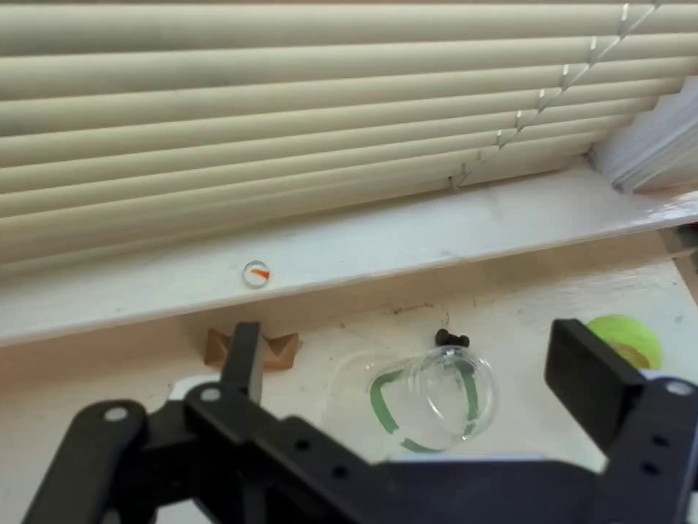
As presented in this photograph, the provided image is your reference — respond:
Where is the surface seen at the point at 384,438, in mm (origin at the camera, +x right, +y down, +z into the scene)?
(25, 130, 395)

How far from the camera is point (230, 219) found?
335 millimetres

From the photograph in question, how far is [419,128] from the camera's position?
322 mm

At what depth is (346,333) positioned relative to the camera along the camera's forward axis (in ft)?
1.377

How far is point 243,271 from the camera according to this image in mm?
334

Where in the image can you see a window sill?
[348, 252]

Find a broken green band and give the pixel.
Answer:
(381, 402)

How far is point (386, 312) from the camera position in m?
0.439

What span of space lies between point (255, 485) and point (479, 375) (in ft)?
1.225

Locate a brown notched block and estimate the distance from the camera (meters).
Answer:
(280, 357), 0.374 meters

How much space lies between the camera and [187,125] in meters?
0.244

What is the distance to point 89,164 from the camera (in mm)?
243

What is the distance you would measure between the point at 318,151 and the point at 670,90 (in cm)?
26.5

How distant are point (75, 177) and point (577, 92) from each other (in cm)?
29.8

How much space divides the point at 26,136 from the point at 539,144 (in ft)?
1.118

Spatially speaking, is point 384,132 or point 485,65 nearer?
point 485,65

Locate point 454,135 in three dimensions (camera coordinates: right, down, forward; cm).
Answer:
(6.6, -8.0, 34.4)

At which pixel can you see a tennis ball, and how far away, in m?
(627, 338), 0.433 m

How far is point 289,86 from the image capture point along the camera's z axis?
24.8cm

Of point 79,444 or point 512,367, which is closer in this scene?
point 79,444

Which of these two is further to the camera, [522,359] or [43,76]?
[522,359]
